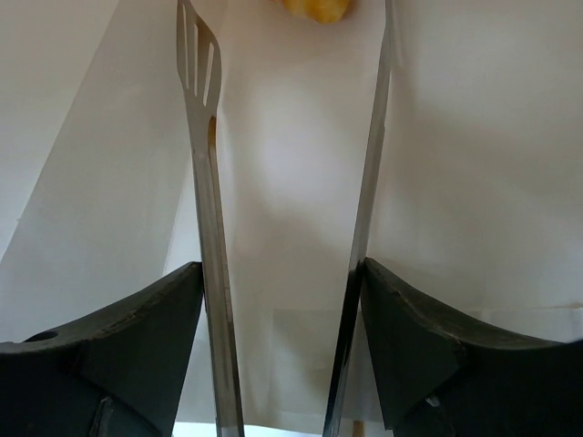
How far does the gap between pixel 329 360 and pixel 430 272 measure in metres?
0.056

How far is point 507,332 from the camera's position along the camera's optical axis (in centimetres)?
7.5

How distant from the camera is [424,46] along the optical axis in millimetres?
159

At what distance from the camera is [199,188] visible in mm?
188

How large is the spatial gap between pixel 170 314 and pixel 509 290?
0.119 m

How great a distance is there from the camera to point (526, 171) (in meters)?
0.131

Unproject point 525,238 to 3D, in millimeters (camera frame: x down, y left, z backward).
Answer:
(6, -84, -129)

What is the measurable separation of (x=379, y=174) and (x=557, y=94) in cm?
7.1

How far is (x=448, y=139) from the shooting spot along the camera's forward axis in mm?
151

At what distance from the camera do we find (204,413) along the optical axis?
156 millimetres

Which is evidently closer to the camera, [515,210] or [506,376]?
[506,376]

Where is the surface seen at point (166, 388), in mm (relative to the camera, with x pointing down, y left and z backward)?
(49, 37, -104)

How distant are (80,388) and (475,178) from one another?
144mm

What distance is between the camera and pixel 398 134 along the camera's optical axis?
16.2 cm

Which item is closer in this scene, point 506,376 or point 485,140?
point 506,376

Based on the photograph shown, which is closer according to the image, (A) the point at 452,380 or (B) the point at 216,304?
(A) the point at 452,380

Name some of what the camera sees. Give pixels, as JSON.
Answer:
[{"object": "bag", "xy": [291, 164]}]

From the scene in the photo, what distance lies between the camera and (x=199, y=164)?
191 mm
